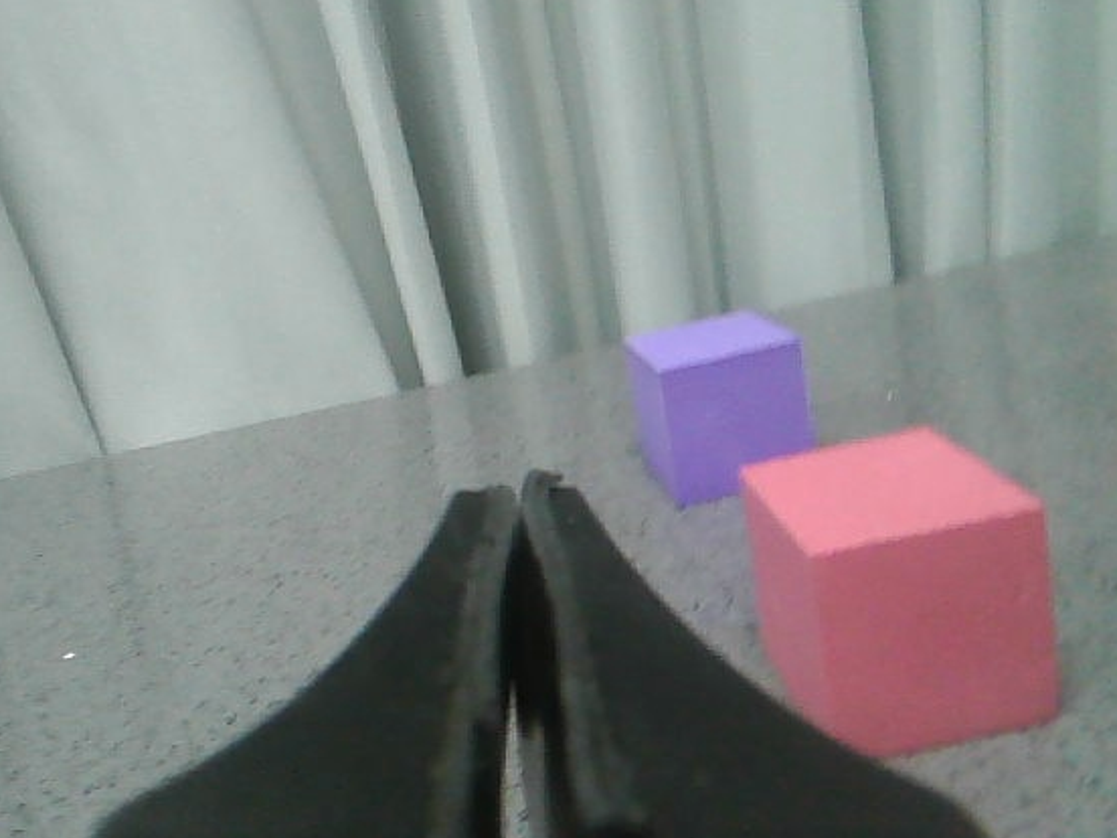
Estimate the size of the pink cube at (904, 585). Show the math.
Physical size ≈ 8.3 cm
Edge pixels: (880, 439), (931, 746)
Apparent size = √((931 − 880)² + (746 − 439)²) = 311 px
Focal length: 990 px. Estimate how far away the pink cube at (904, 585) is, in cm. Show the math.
Distance = focal length × physical size / apparent size = 990 × 8.3 / 311 = 26.4 cm
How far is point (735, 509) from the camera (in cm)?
40.3
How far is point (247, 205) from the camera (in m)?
0.633
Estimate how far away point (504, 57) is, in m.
0.646
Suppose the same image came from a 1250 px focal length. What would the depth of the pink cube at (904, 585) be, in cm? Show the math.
Distance = focal length × physical size / apparent size = 1250 × 8.3 / 311 = 33.4 cm
